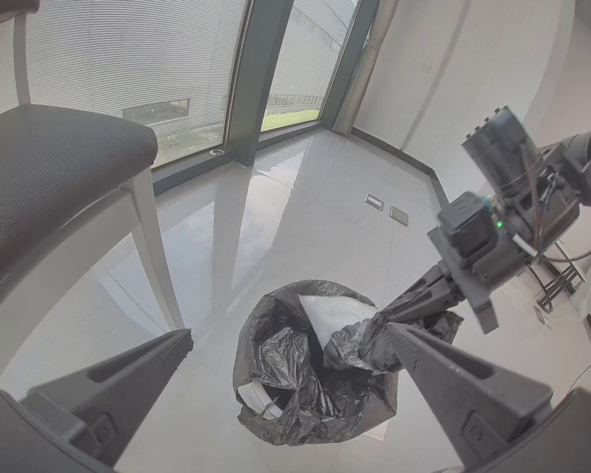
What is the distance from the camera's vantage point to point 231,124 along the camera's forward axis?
917mm

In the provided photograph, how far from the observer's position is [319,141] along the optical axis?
1.685m

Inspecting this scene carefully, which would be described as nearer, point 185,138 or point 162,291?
point 162,291

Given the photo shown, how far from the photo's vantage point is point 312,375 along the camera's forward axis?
255 millimetres

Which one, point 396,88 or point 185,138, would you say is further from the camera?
point 396,88

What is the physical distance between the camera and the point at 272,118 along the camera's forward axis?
1.285 meters

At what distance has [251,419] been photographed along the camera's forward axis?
0.201 metres

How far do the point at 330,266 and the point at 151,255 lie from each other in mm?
590

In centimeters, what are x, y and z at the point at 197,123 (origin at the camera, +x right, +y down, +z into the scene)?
(-41.7, -48.5, 77.1)

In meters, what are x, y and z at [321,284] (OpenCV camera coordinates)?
(0.045, 0.081, 0.351)

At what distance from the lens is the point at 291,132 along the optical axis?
59.16 inches

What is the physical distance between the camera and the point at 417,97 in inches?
70.64

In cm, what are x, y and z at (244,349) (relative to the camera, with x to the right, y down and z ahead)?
(-6.3, 14.4, 24.7)

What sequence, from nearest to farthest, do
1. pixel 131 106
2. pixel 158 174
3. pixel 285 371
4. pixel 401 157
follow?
1. pixel 285 371
2. pixel 131 106
3. pixel 158 174
4. pixel 401 157

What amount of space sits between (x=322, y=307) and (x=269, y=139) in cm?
121.6

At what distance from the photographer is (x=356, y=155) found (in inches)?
68.72

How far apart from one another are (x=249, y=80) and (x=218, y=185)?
488mm

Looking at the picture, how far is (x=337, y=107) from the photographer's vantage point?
1.946 meters

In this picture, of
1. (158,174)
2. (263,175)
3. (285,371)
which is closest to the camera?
(285,371)

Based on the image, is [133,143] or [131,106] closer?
[133,143]

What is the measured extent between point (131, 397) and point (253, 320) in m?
0.232

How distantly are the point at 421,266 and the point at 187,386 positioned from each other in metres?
0.983

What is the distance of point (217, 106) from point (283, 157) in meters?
0.518
